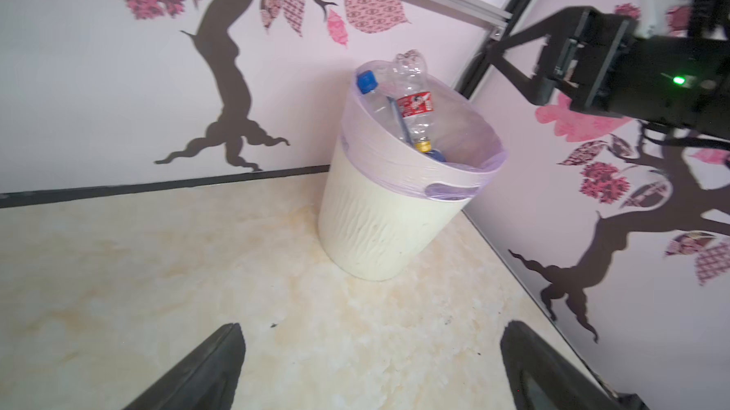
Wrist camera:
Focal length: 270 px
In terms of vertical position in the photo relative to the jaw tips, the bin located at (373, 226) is further up.
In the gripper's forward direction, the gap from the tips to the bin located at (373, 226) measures 30.2cm.
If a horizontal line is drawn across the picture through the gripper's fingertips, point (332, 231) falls above it.
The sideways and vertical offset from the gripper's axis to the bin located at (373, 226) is 0.7cm to the right and 16.6cm down.
